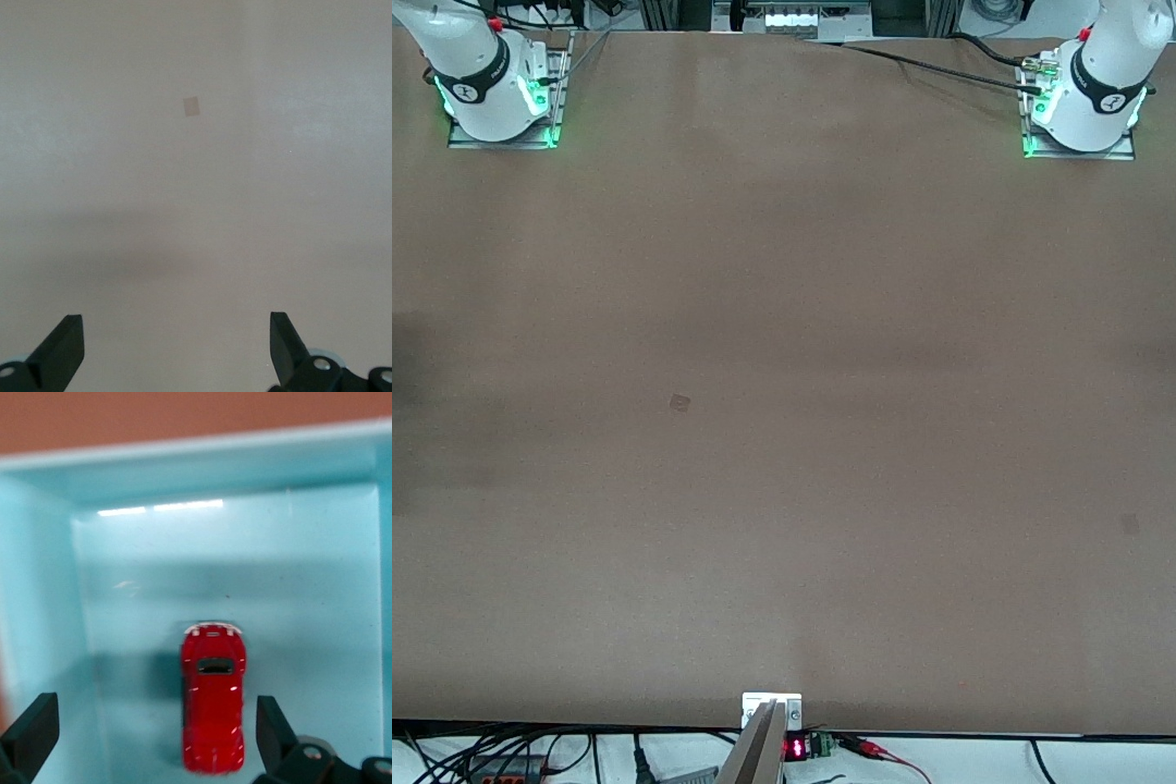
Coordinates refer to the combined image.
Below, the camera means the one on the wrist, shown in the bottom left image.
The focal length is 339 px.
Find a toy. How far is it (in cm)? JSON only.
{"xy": [213, 712], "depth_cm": 20.8}
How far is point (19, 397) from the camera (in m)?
0.230
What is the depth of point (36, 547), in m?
0.184
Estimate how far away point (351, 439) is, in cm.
13.8
